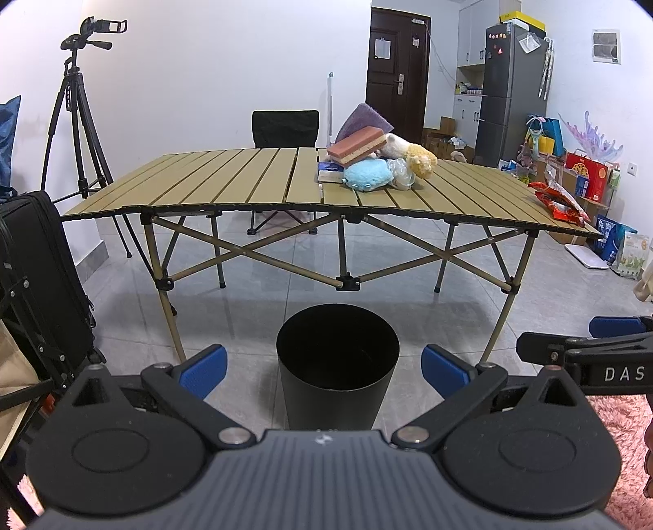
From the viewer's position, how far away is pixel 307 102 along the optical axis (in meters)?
1.860

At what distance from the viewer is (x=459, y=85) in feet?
11.720

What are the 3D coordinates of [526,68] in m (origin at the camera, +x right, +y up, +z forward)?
(1.973, 2.016, 1.984)

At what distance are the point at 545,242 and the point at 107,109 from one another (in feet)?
11.237

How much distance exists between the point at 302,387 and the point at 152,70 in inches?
94.15

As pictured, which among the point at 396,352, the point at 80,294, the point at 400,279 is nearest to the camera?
the point at 396,352

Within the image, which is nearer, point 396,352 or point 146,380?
point 146,380

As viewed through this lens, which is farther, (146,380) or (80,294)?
(80,294)

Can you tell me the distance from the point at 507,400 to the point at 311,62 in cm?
219.2

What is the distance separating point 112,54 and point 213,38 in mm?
898

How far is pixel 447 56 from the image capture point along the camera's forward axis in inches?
133.50

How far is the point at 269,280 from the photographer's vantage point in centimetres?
116.6

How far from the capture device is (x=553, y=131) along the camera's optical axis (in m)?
1.967

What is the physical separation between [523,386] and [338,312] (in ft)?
1.773

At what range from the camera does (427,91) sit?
3.714 metres

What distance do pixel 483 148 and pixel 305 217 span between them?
2.392 metres

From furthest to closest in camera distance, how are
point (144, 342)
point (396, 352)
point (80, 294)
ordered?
point (144, 342) > point (80, 294) > point (396, 352)

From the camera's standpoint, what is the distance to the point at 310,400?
0.465 meters

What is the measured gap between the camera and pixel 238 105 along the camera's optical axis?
6.022 feet

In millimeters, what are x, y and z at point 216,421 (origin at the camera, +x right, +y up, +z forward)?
(-27, -36, 65)

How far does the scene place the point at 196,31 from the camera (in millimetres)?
1497

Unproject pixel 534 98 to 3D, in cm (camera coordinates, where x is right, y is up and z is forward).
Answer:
(209.8, 175.3, 214.3)

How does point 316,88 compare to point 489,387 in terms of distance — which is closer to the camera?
point 489,387
